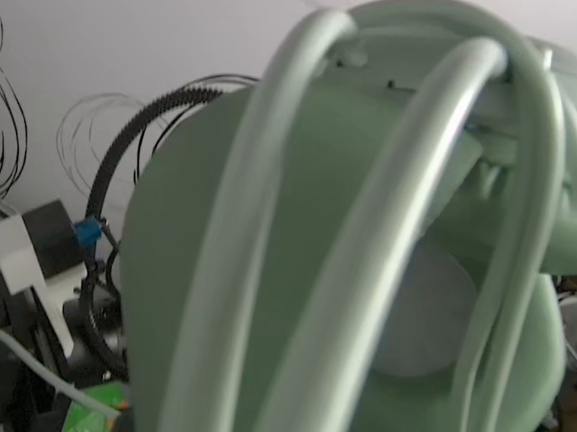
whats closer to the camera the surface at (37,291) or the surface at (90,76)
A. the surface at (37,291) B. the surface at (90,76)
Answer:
A.
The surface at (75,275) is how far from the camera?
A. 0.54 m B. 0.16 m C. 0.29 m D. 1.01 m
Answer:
C.
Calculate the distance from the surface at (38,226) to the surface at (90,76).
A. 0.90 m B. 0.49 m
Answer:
B.
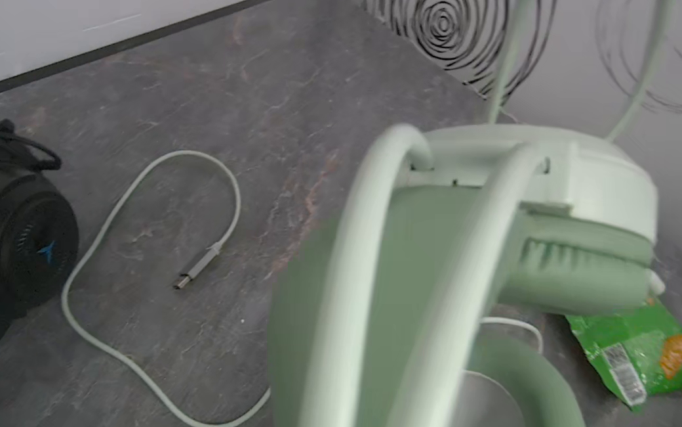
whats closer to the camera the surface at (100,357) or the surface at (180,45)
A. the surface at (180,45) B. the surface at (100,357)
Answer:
B.
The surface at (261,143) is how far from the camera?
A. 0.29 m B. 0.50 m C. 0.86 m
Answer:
B.
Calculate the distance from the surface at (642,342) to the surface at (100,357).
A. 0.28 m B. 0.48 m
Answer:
B.
